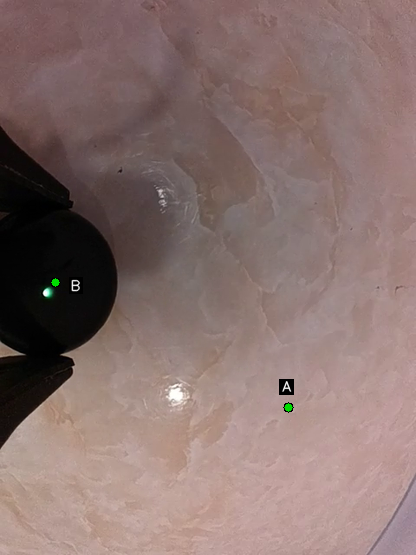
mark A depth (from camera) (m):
0.143
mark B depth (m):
0.085
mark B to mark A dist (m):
0.122
